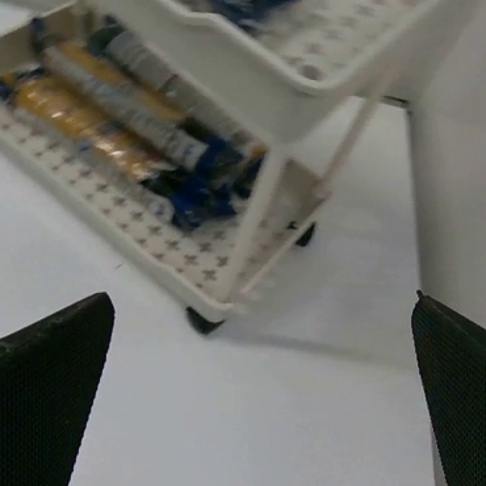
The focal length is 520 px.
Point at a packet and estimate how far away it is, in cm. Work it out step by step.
Pixel: (40, 99)
Edge pixels: (96, 169), (123, 130)
Span in pixels = √((123 − 96)² + (169 − 130)²) = 47 px
Actual span ≈ 4.9 cm
Depth = focal length × actual span / span in pixels = 520 × 4.9 / 47 = 54.2 cm
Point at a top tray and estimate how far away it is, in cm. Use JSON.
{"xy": [323, 49], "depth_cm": 32.3}
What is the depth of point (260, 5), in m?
0.295
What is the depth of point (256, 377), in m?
0.517
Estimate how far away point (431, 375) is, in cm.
13.0
